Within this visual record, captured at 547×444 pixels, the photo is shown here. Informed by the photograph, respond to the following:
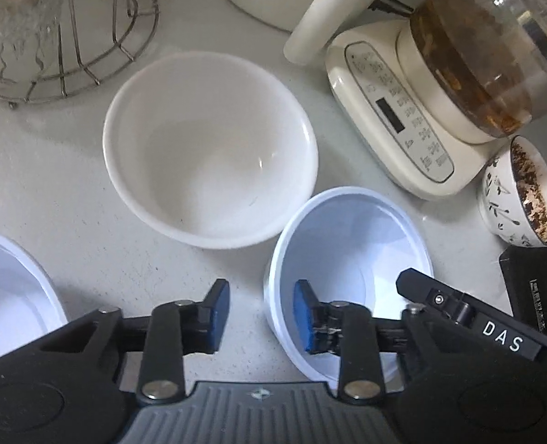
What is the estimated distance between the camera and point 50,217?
0.174 m

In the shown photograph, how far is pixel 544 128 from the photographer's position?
497 millimetres

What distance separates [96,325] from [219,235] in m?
0.127

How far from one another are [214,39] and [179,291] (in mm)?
197

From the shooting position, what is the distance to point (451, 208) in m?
0.306

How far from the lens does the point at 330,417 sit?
0.177 ft

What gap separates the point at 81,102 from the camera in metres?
0.196

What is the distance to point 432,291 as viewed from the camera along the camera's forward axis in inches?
7.03

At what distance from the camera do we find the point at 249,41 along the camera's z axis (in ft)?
0.859

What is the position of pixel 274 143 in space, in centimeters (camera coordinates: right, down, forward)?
(0.1, -5.0, 21.6)

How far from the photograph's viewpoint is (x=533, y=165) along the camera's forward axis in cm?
31.7

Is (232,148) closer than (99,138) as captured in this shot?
No

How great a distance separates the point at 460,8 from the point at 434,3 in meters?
0.034

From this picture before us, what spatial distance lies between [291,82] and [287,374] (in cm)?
22.1

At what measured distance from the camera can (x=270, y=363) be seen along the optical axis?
0.673 ft

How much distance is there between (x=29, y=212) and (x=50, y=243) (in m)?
0.024

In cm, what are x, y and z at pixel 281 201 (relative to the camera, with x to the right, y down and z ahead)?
(0.5, -1.2, 19.6)

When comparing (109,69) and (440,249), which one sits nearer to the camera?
(109,69)

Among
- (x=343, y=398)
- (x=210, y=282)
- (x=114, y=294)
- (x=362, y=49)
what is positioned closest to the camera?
(x=343, y=398)

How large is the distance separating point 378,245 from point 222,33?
210 millimetres

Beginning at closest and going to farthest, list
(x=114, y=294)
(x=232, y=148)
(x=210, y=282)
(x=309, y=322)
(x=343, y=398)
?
(x=343, y=398) < (x=309, y=322) < (x=114, y=294) < (x=210, y=282) < (x=232, y=148)

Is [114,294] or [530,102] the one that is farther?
[530,102]

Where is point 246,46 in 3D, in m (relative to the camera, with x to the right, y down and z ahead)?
(-0.022, -0.147, 0.259)
